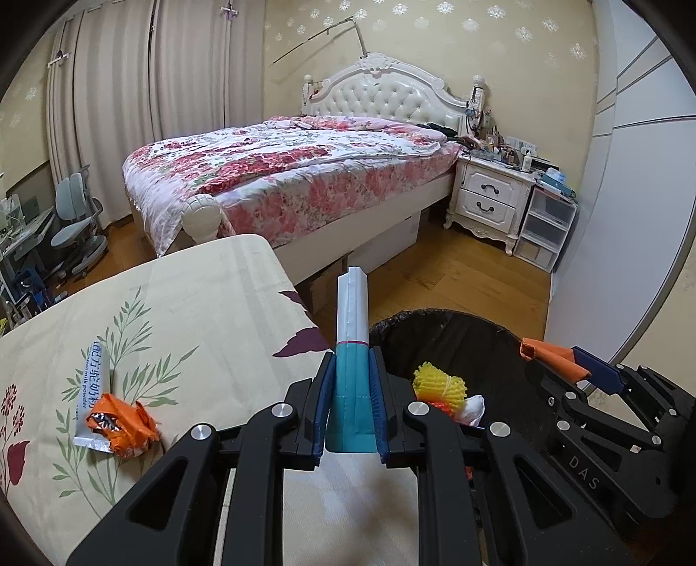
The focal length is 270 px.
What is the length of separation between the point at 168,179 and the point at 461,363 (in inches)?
35.21

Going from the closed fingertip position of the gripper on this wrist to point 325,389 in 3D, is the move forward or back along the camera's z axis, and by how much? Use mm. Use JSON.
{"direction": "back", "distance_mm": 37}

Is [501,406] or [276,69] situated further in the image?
[276,69]

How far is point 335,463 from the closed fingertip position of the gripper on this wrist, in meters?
0.076

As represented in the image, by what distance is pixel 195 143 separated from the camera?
4.739 ft

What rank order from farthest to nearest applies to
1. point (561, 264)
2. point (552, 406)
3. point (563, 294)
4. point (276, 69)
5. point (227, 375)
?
point (276, 69), point (561, 264), point (563, 294), point (227, 375), point (552, 406)

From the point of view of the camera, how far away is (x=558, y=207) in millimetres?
1246

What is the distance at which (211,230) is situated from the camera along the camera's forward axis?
513mm

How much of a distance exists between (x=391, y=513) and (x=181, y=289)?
292 millimetres

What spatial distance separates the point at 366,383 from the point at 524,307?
1429mm

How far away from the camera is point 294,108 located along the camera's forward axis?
100.73 inches

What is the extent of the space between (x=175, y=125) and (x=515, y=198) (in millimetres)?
3065

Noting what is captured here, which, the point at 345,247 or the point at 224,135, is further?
the point at 224,135

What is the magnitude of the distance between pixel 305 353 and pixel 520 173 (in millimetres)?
1778

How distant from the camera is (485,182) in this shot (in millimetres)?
1455

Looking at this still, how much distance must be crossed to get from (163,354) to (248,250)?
0.178 meters

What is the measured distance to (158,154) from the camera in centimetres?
121.8

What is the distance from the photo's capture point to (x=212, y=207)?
1.594ft

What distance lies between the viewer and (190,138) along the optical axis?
1.491 m

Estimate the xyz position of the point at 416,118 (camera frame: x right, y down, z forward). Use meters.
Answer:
(0.547, -1.427, 1.803)

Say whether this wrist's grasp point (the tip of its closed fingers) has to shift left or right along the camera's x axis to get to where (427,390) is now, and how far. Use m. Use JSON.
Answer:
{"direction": "right", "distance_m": 0.099}

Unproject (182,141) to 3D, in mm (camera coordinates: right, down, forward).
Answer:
(-1234, -1114, 1440)

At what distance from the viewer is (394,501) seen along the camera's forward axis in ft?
0.414

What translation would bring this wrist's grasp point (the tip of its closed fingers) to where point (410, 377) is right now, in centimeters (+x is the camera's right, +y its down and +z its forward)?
(8.6, 8.5, 22.9)

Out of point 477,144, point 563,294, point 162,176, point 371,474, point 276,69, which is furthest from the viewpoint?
point 276,69

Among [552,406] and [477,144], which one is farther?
[477,144]

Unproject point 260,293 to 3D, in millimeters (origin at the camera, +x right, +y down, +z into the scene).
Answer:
(-91, 0, 264)
